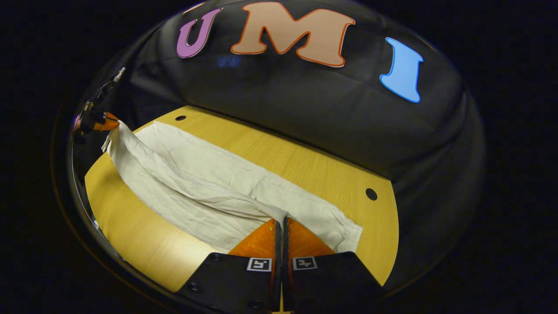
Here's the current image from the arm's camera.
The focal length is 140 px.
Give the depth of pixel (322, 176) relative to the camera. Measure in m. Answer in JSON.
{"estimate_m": 0.432}
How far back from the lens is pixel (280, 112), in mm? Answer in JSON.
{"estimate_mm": 475}
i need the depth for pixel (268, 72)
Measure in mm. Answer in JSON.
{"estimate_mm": 381}
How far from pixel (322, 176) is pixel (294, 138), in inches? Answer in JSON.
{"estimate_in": 8.3}
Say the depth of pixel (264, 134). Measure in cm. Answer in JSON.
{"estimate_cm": 54.3}
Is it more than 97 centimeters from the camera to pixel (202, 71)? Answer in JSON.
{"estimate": false}
